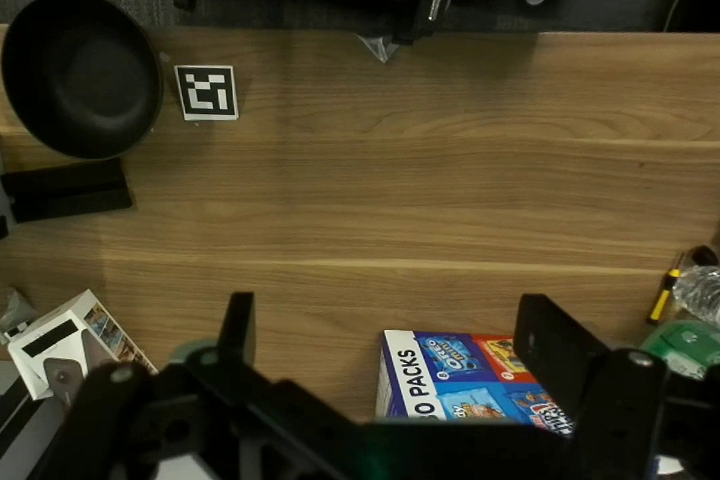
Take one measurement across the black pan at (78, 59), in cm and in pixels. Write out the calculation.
True span ≈ 16.7 cm
Opposite edges: (3, 79), (162, 79)
Apparent span = 162 − 3 = 159 px
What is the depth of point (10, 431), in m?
0.63
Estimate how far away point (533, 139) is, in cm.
59.2
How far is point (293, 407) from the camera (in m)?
0.09
